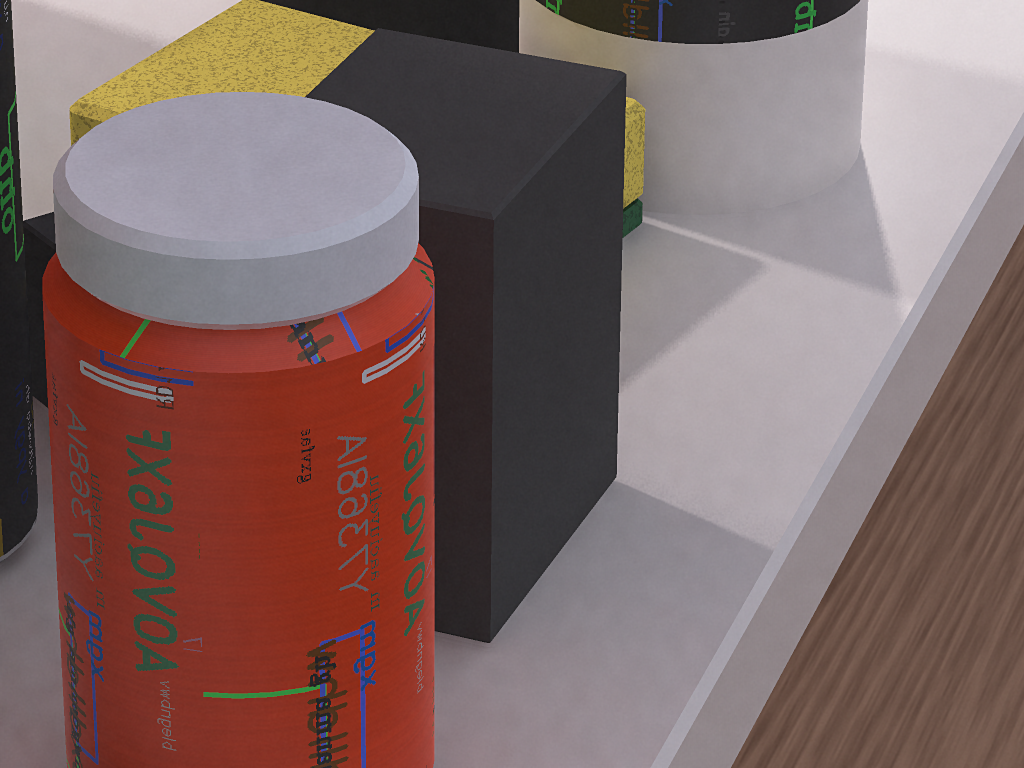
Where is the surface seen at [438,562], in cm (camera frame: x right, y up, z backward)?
(-1.3, -3.2, -73.7)

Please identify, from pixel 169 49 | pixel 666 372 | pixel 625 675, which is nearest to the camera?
pixel 625 675

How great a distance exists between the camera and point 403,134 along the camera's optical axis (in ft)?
2.38

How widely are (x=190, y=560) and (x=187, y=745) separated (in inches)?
1.37

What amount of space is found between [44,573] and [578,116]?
13.0 cm

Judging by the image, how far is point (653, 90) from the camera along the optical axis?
87.8 centimetres

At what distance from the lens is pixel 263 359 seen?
0.63 meters

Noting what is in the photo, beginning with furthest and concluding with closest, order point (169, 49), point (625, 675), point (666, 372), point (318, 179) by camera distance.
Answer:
1. point (169, 49)
2. point (666, 372)
3. point (625, 675)
4. point (318, 179)

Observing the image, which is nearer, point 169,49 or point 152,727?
point 152,727

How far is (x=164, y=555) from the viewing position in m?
0.65

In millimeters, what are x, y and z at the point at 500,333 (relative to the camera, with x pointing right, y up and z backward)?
(-2, 9, -714)

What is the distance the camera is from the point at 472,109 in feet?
2.41

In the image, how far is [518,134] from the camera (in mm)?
727

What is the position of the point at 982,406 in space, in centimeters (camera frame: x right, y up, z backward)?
(27.9, -1.3, -247.2)

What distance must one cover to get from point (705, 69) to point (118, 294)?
10.59 inches

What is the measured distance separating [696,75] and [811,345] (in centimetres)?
7.0

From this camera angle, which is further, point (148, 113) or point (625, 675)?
point (625, 675)

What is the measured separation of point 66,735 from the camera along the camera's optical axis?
2.260ft

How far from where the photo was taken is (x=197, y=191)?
25.08 inches

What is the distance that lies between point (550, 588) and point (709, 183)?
156 mm

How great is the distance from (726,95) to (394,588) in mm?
244

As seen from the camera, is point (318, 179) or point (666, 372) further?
point (666, 372)

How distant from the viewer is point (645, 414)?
2.675 ft
